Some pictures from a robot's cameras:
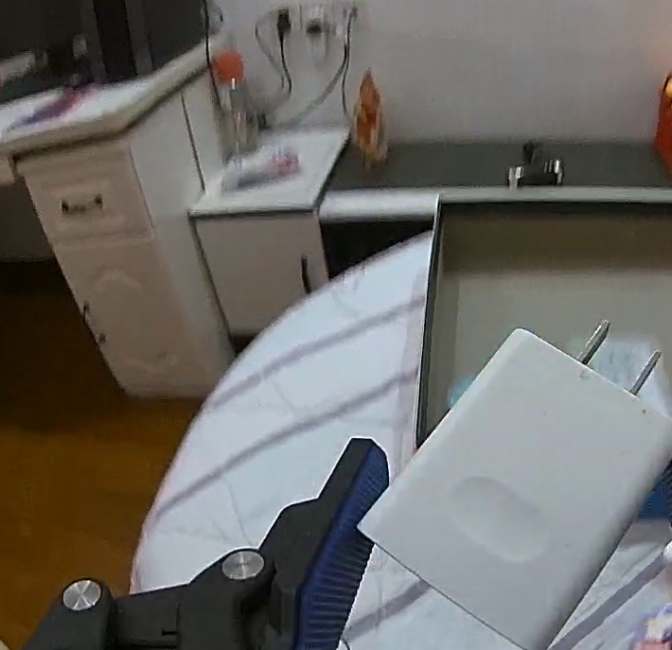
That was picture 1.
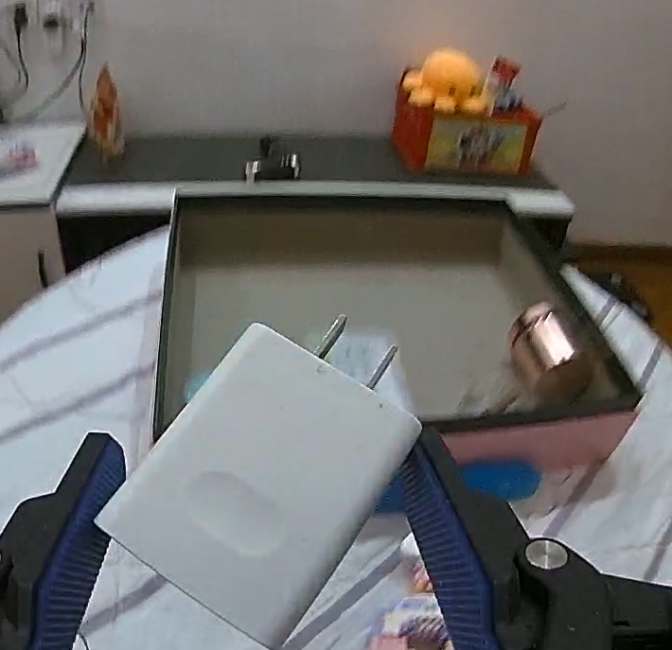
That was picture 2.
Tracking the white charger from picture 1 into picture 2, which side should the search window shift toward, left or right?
left
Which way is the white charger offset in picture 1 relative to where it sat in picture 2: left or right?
right
